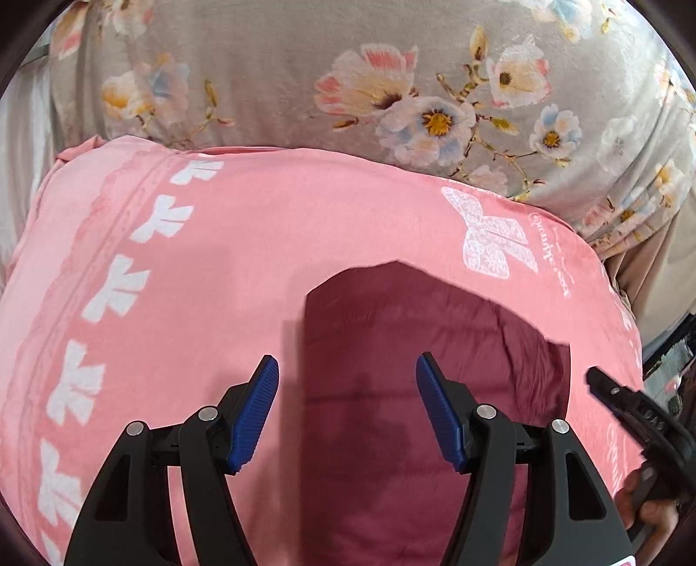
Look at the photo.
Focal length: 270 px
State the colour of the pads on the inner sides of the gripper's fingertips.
The fingertip pads are blue.
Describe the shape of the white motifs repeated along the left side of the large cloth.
The white motifs are shaped like bows.
Tell me the distance from the camera to the pink blanket near (x=218, y=269). Answer in cm. A rough figure will do. Answer in a sentence.
From where the picture was taken, the pink blanket near (x=218, y=269) is about 33 cm away.
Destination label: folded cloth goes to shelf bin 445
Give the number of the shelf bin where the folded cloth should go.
Bin 445
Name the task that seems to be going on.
Folding or arranging fabric
